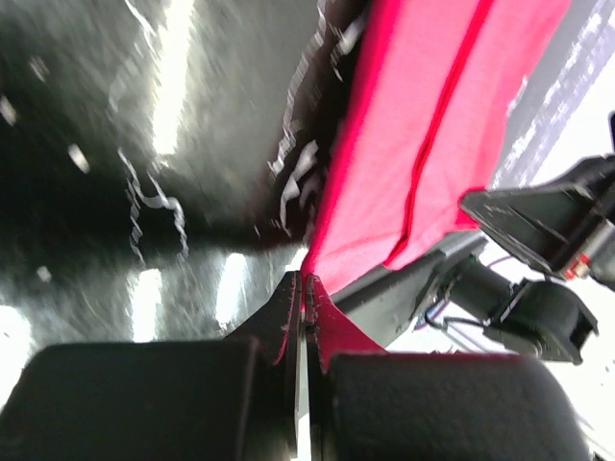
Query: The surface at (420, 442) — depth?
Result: approximately 1.1 in
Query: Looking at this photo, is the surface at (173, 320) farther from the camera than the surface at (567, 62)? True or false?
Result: false
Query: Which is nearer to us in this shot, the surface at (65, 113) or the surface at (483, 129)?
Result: the surface at (65, 113)
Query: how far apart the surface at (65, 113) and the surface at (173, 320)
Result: approximately 3.1 in
